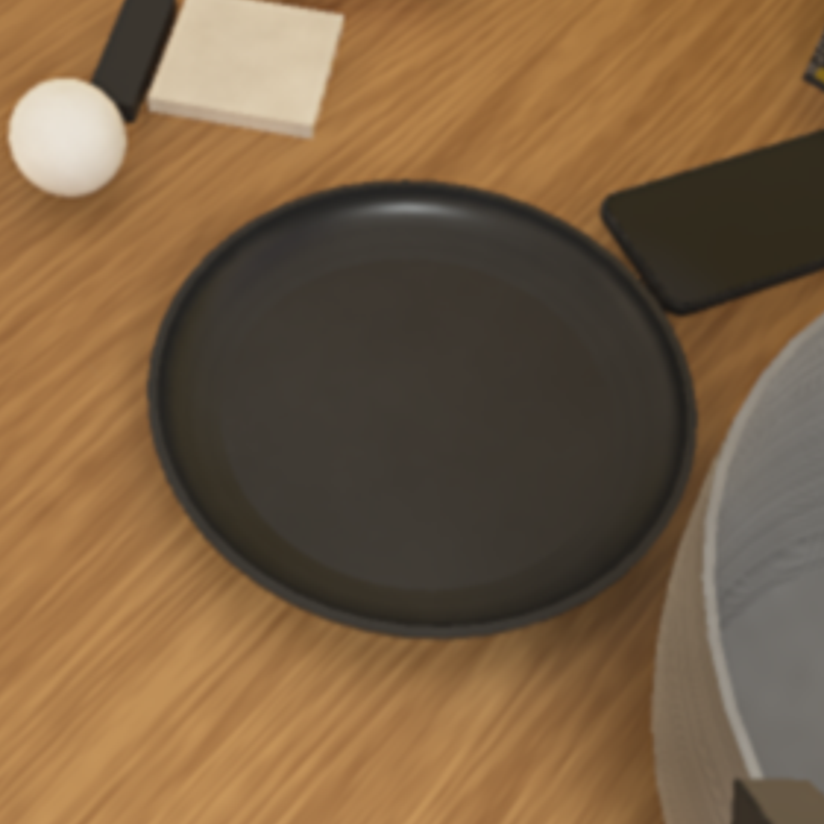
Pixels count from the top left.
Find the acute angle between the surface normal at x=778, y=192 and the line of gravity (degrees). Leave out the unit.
0

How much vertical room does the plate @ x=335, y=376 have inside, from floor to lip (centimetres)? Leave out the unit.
2

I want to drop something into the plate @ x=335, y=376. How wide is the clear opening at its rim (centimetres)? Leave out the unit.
20

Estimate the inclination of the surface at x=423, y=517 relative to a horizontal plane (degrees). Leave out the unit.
0

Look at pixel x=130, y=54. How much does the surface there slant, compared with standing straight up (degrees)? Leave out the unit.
89

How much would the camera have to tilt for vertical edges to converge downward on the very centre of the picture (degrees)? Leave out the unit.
34

